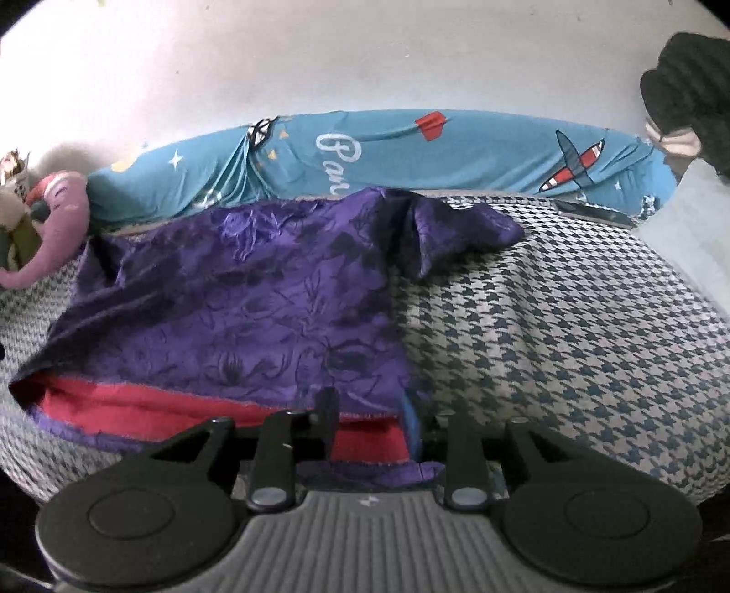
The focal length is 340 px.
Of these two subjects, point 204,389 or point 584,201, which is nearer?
point 204,389

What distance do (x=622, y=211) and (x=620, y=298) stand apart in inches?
15.55

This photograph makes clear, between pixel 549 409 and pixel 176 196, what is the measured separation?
75.7cm

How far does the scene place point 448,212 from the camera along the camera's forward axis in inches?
17.01

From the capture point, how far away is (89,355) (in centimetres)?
30.3

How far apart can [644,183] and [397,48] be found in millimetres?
611

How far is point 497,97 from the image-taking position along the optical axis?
1.879 feet

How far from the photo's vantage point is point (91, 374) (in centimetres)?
28.9

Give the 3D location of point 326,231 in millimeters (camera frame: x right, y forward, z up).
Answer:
(-56, 436, 111)

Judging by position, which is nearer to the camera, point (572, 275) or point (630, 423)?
point (630, 423)

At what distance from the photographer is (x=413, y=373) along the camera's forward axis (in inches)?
10.67

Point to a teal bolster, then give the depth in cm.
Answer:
(411, 151), 57.0 cm

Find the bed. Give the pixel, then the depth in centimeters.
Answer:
(570, 329), 29.9 centimeters

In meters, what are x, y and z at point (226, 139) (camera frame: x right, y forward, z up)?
(-0.291, 0.582, 0.361)

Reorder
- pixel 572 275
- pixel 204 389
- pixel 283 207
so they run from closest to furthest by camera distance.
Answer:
pixel 204 389 → pixel 572 275 → pixel 283 207

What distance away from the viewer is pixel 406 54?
535mm

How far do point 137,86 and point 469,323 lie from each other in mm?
906

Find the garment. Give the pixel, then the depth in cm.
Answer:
(256,310), 35.8 cm

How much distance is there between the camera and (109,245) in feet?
1.472

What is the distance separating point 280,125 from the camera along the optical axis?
0.571 meters
